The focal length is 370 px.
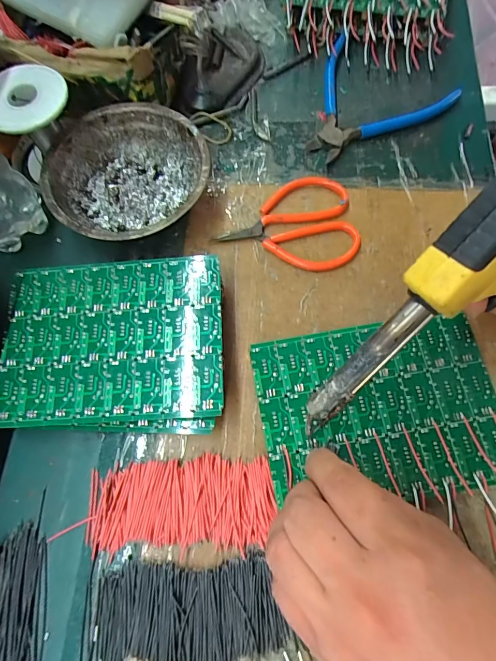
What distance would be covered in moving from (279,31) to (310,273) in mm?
279

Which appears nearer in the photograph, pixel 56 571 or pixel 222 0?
pixel 56 571

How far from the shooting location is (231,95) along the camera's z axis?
0.348 meters

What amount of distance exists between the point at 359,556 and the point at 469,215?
16.0 centimetres

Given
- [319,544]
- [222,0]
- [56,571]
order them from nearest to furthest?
[319,544] → [56,571] → [222,0]

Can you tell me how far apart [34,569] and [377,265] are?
12.58 inches

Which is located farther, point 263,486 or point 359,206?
point 359,206

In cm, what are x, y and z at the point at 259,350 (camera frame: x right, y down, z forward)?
(0.8, 1.4, 25.6)

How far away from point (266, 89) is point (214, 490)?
0.363 m

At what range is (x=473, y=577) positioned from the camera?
0.147m

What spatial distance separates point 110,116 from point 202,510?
0.317m

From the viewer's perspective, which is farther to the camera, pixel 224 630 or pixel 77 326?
pixel 77 326

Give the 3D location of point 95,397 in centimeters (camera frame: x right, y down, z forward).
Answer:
(-10.0, 4.4, 23.9)

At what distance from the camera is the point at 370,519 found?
158 millimetres

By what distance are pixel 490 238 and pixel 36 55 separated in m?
0.355

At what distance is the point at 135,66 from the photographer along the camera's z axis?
291mm

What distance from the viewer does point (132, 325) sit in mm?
254

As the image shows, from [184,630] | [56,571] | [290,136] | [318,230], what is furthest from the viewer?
[290,136]

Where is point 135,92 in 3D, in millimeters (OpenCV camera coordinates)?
(-95, -201, 308)

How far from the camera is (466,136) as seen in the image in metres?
0.329

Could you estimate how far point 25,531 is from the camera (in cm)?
23.9

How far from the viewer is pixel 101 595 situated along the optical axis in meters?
0.226

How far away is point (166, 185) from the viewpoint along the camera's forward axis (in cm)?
32.0
